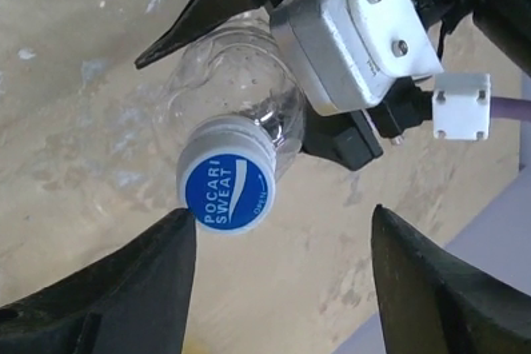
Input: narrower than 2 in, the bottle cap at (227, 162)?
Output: Yes.
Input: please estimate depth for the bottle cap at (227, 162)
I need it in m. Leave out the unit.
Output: 0.153
